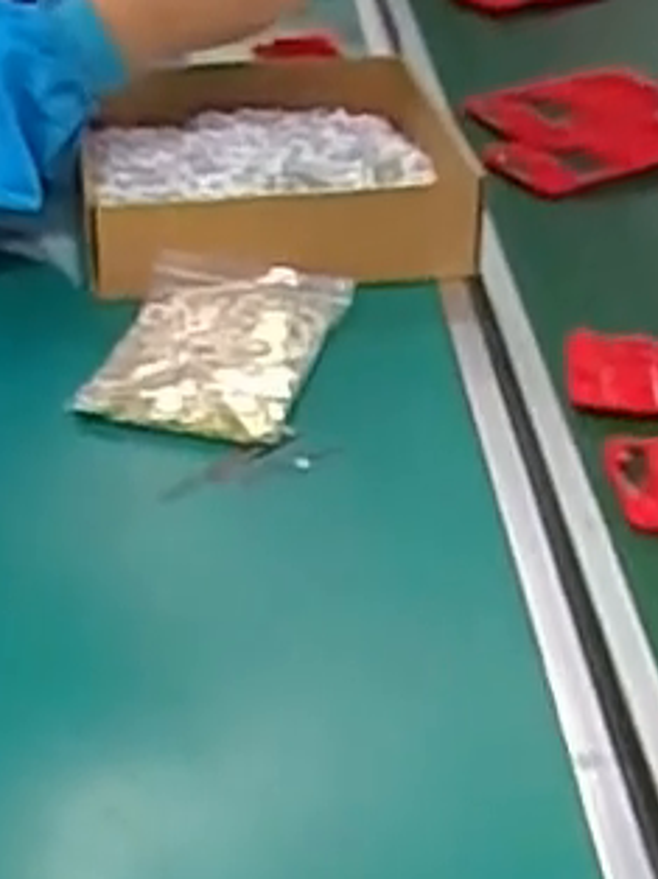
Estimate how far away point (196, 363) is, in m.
0.76
